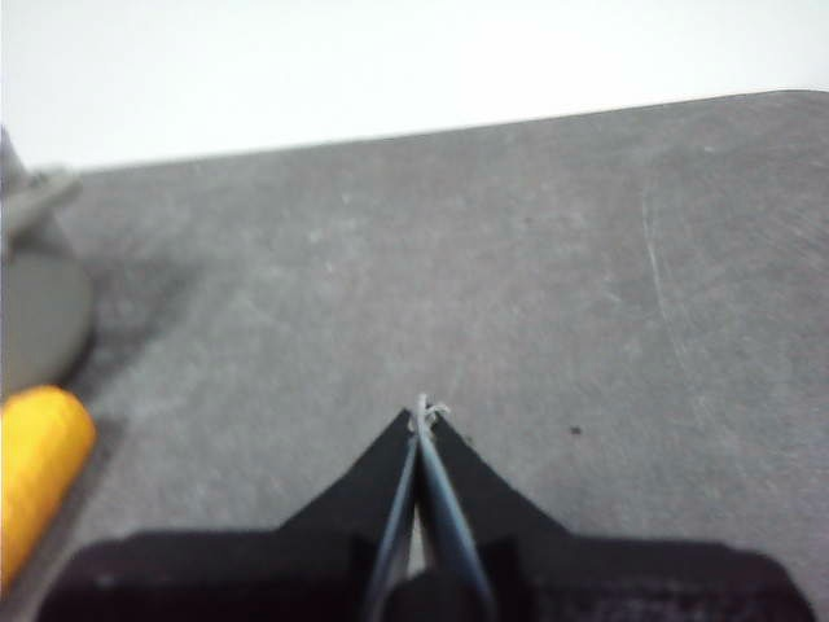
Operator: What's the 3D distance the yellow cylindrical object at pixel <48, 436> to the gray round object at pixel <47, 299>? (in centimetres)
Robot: 9.0 cm
